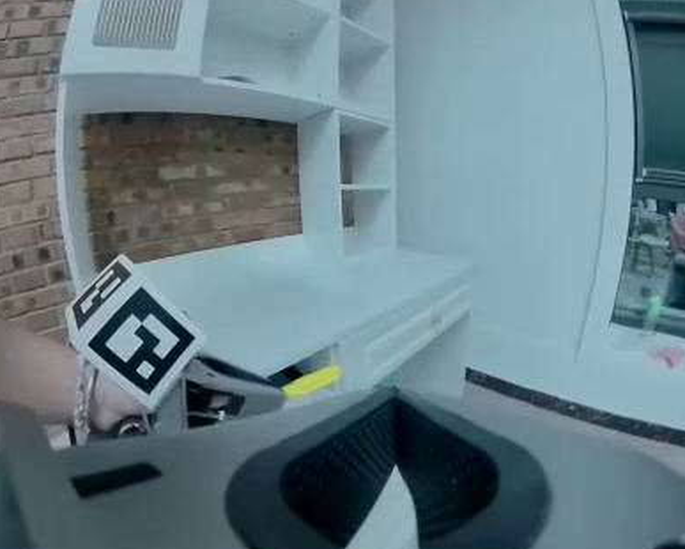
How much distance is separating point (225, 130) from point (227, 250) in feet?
1.31

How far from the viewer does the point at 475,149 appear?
93.2 cm

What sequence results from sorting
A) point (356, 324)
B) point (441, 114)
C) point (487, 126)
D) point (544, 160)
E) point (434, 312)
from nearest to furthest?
point (356, 324) < point (434, 312) < point (544, 160) < point (487, 126) < point (441, 114)

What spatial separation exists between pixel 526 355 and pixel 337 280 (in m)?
0.90

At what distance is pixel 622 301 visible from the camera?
0.81 meters

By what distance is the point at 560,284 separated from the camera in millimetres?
803

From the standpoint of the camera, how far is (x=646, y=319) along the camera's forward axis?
26.79 inches

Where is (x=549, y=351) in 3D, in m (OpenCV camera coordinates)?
(0.840, 0.339, 0.876)

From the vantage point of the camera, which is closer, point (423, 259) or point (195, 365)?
point (195, 365)

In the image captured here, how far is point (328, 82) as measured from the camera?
0.73 metres

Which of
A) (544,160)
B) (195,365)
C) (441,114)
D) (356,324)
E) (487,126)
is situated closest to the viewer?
(195,365)

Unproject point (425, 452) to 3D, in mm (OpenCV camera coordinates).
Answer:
(27, 65, 84)

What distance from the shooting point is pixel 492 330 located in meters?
1.06

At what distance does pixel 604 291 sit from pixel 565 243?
235mm

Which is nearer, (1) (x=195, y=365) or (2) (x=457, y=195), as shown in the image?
(1) (x=195, y=365)

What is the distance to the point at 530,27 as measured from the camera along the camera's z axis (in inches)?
24.18

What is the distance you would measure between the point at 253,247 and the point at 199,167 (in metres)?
0.32

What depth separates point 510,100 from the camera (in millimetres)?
767

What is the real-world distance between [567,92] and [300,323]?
112.2 cm

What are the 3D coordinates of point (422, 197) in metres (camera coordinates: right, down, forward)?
(0.363, -0.363, 1.177)

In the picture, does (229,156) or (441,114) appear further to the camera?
(441,114)

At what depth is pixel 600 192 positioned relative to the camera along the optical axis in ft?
2.03

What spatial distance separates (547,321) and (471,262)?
0.48m
